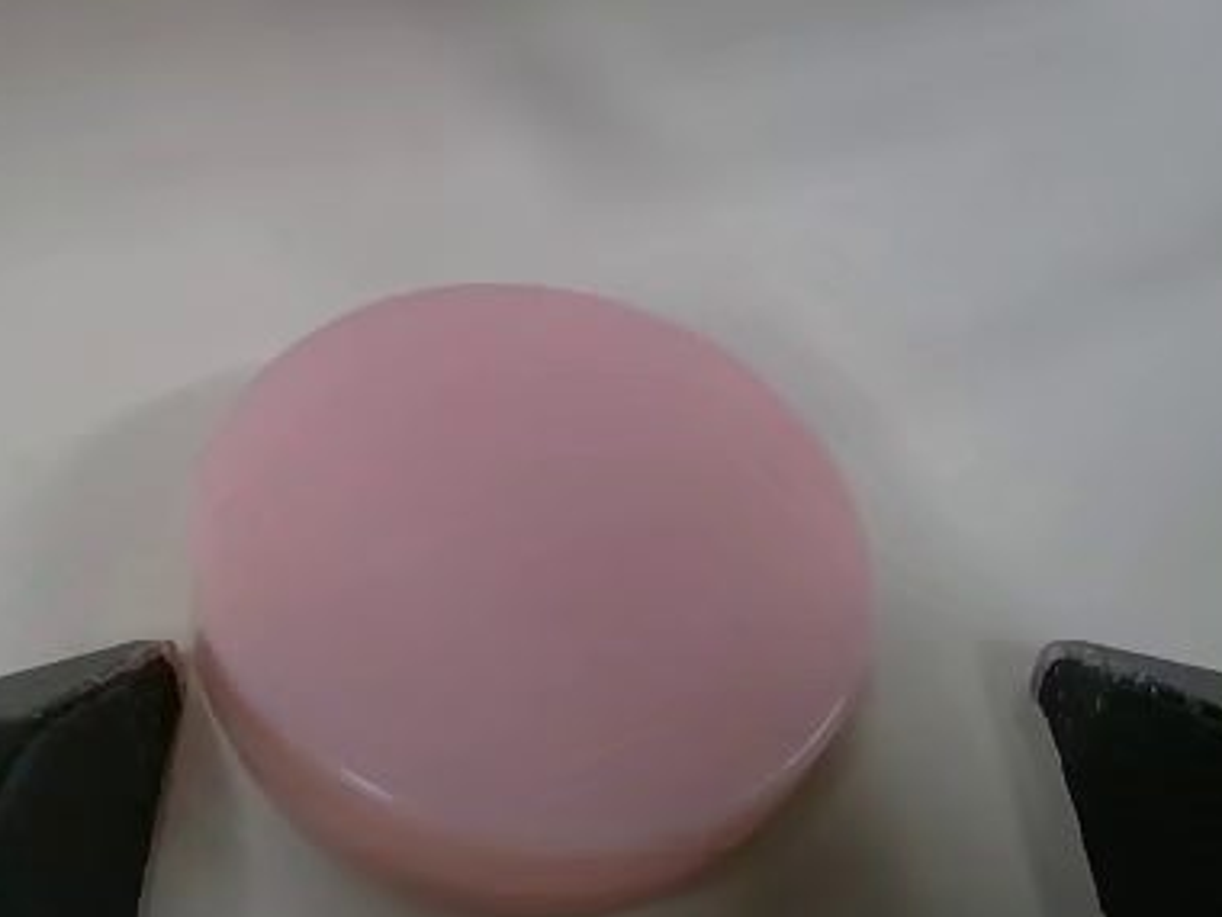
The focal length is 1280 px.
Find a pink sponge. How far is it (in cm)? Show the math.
Location: (535, 577)
Edge pixels: (194, 601), (869, 601)
Apparent size = 869 - 194 = 675 px
Actual size ~ 5.1 cm
Depth = focal length * actual size / apparent size = 1280 * 5.1 / 675 = 9.7 cm
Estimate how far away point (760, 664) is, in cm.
9.3
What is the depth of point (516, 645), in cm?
9.0
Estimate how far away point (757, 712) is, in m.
0.09
